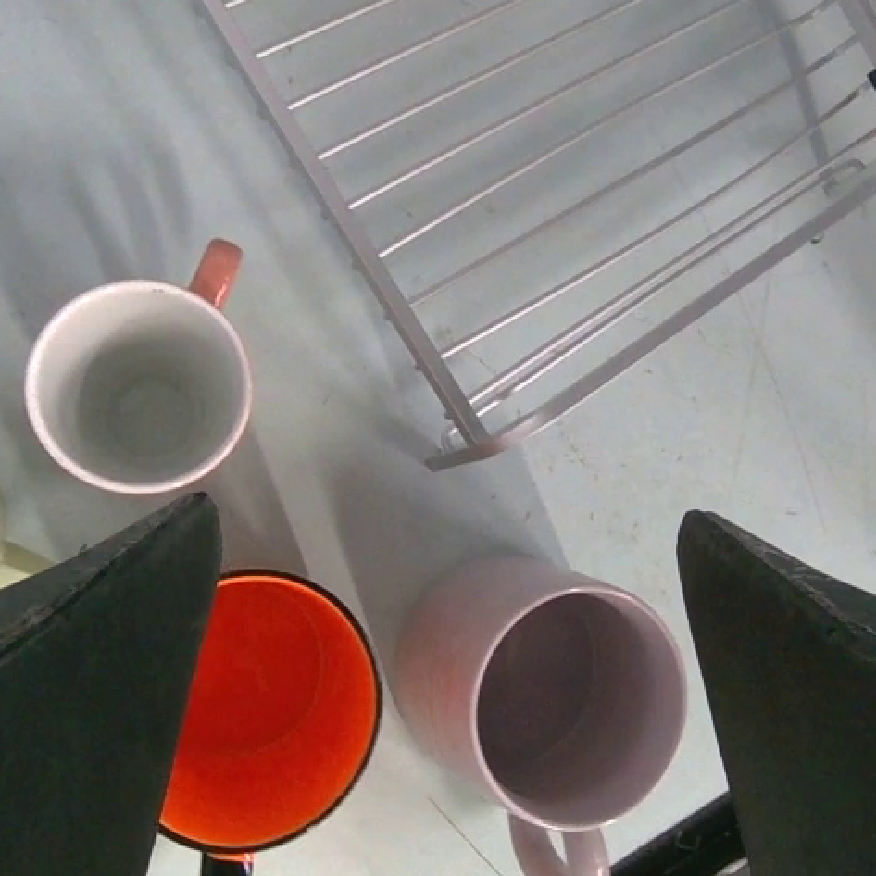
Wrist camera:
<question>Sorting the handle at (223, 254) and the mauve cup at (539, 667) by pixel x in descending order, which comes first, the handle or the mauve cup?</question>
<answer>the mauve cup</answer>
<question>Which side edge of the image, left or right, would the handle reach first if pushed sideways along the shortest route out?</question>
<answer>left</answer>
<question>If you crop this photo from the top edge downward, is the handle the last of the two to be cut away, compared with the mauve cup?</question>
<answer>no</answer>
